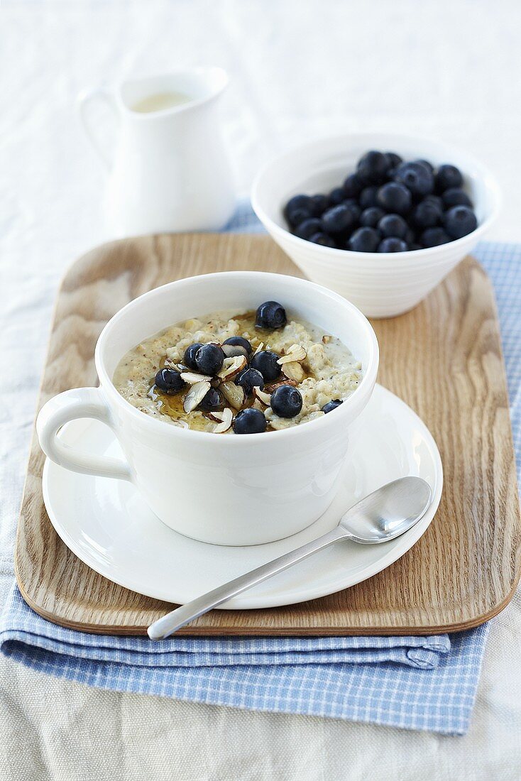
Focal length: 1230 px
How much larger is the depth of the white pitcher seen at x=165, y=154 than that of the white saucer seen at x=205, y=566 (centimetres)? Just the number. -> 24.1
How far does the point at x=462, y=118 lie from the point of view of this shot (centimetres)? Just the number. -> 93.6
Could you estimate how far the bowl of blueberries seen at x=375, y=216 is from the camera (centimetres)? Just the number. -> 65.1
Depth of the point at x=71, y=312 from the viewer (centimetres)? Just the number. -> 63.4
